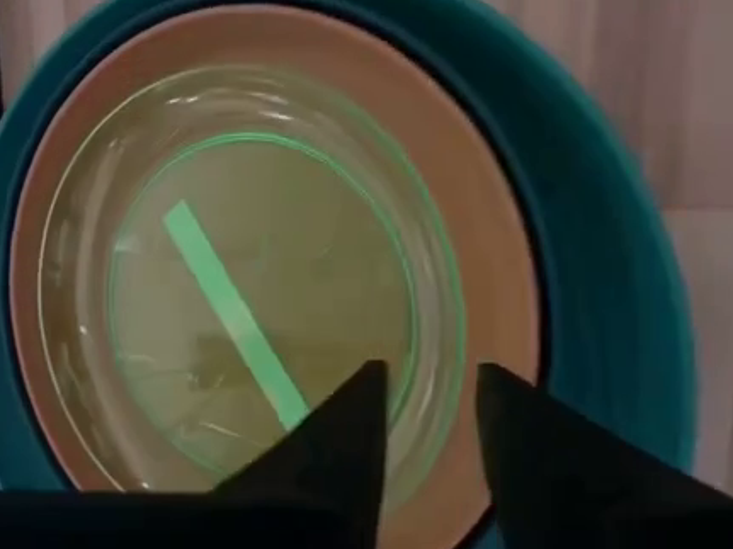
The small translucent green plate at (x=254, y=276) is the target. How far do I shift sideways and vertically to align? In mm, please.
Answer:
54 left, 3 up
